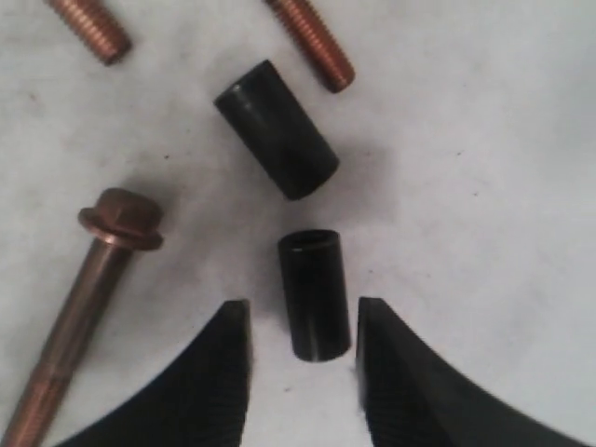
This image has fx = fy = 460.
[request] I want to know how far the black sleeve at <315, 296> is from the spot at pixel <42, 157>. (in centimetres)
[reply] It comes to 7.9 cm.
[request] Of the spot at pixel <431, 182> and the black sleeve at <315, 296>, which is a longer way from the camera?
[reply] Farther: the spot at pixel <431, 182>
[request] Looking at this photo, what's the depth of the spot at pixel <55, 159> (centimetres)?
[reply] Depth: 11.8 cm.
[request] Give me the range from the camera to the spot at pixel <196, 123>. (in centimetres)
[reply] Looks like 12.9 cm.
